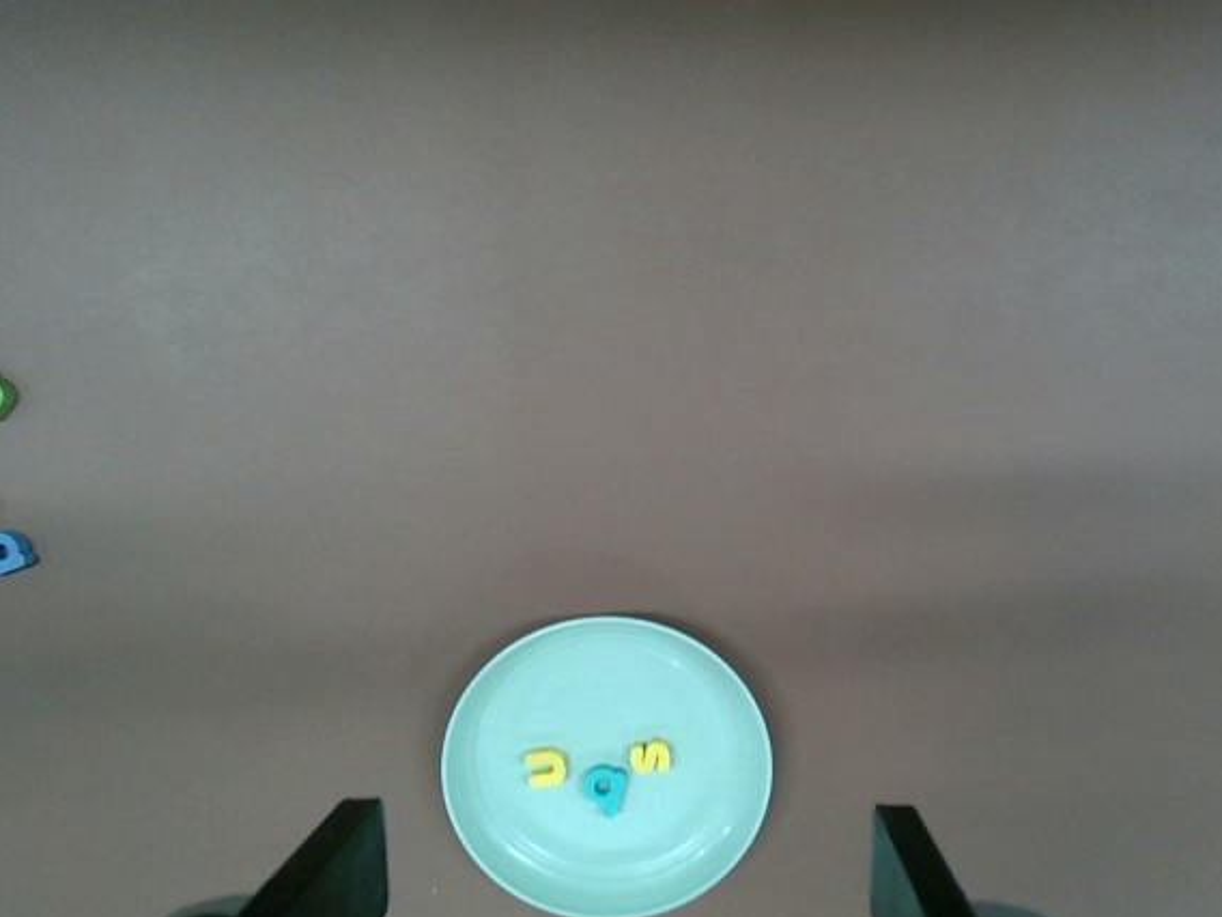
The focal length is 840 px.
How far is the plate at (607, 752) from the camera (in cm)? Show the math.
Physical size ≈ 19.7 cm
Edge pixels: (442, 768), (771, 768)
Size in the image = 771 - 442 = 329 px
Depth = focal length * physical size / size in the image = 840 * 19.7 / 329 = 50.3 cm
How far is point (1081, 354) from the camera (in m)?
0.482
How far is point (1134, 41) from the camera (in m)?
0.450
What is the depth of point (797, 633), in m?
0.510
